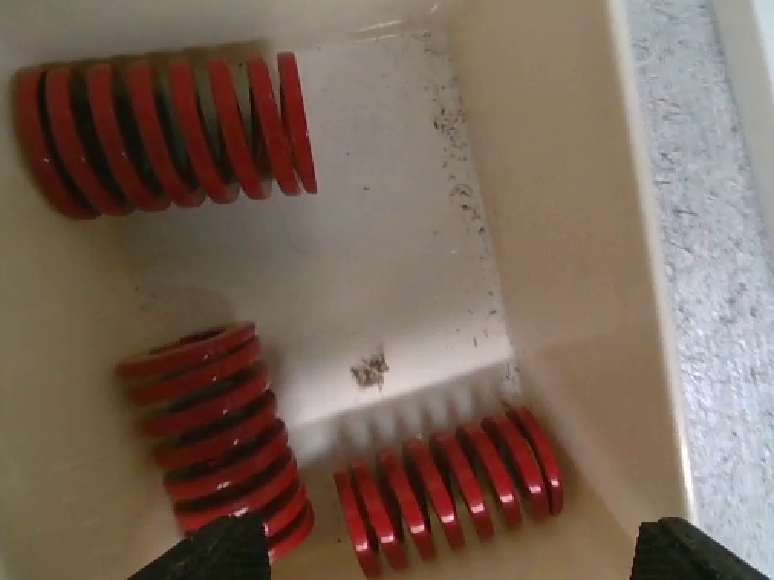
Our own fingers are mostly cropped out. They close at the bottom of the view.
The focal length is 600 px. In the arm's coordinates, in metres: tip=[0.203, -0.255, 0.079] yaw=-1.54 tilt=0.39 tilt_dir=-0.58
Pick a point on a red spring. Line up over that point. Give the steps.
Red spring: pixel (224, 456)
Where the gripper would land: (411, 453)
Error right in the picture ≈ -0.042 m
Error up in the picture ≈ 0.004 m
Picture right, in the arm's axes = (cos(yaw), sin(yaw)) = (cos(-1.54), sin(-1.54)) = (0.031, -1.000)
Picture up, in the arm's axes = (-sin(yaw), cos(yaw)) = (1.000, 0.031)
Move = error right × picture right + error up × picture up = -0.042 × (0.031, -1.000) + 0.004 × (1.000, 0.031) = (0.003, 0.042) m
New position = tip + move = (0.203, -0.255) + (0.003, 0.042) = (0.206, -0.213) m
Length of the move = √(0.003² + 0.042²) = 0.042 m
Lined up before the move (within 0.02 m)? 0.042 ≥ 0.02, so no
